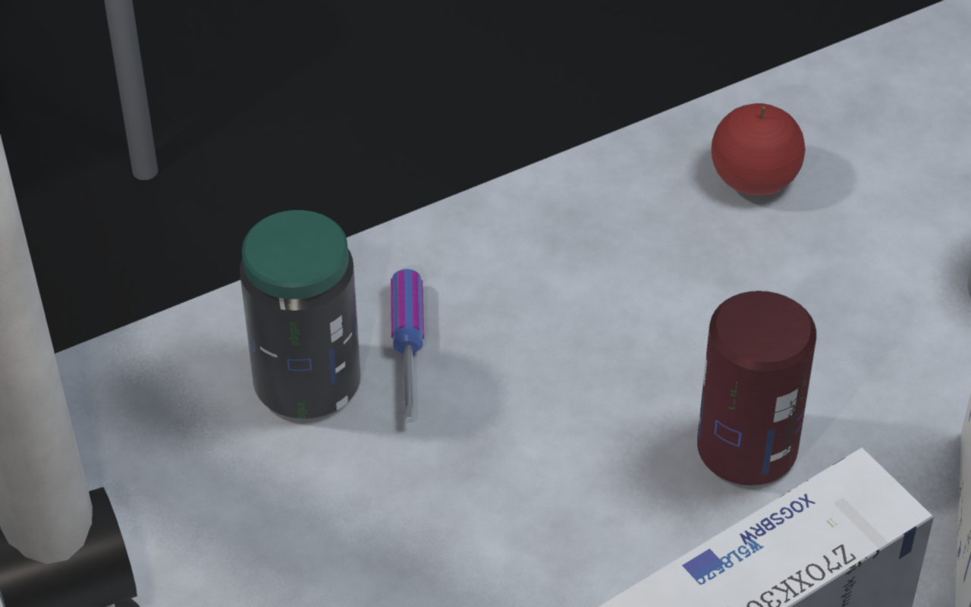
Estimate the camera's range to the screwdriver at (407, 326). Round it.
5 ft
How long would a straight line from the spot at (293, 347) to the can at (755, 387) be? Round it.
1 ft
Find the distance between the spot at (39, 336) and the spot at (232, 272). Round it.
4 ft
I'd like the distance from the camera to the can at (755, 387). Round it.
5 ft
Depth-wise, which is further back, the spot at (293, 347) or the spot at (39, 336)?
the spot at (293, 347)
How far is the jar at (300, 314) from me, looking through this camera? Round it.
5 ft
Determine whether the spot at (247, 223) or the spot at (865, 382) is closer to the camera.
the spot at (865, 382)
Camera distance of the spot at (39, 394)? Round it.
4 ft
